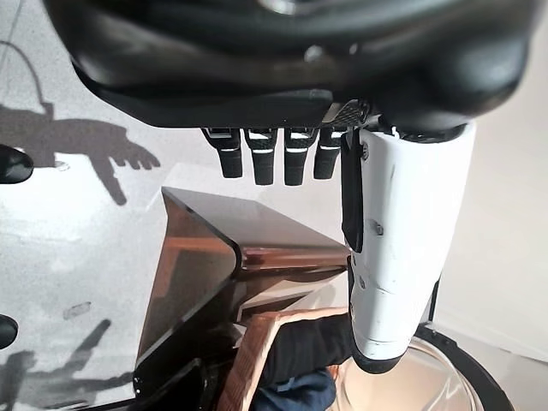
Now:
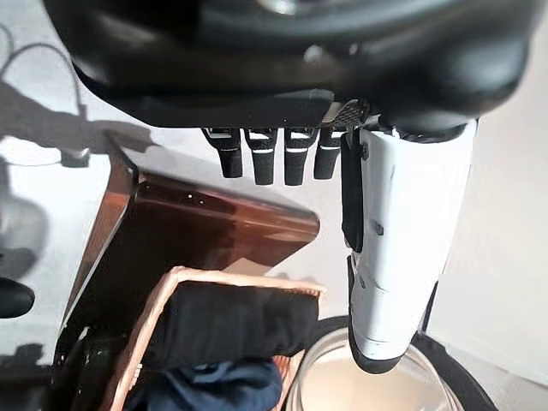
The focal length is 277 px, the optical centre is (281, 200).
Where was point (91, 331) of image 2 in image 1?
[203, 361]
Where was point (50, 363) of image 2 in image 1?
[129, 385]
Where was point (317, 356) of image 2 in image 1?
hidden
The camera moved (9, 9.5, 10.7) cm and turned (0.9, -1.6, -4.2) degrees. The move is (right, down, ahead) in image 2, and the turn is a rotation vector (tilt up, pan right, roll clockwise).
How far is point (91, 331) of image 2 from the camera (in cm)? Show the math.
In image 1: (203, 361)
Lens distortion: small
With the camera's turn undone = (203, 361) rotated by (-0.9, 1.6, 4.2) degrees = (199, 360)
Parallax in x = 199 - 91 = 108 px
Pixels from centre = 199 - 281 = -82 px
Depth = (focal length · move right - pixels from centre · move ahead) / parallax = (277 · 9 - (-82) · 10.7) / 108 = (2493 - (-877.4)) / 108 = 3370.4 / 108 = 31.2 cm
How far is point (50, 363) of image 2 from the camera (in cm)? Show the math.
In image 1: (129, 385)
Lens distortion: small
With the camera's turn undone = (129, 385) rotated by (-0.9, 1.6, 4.2) degrees = (124, 377)
Parallax in x = 124 - 50 = 74 px
Pixels from centre = 124 - 281 = -157 px
Depth = (focal length · move right - pixels from centre · move ahead) / parallax = (277 · 9 - (-157) · 10.7) / 74 = (2493 - (-1679.9)) / 74 = 4172.9 / 74 = 56.4 cm
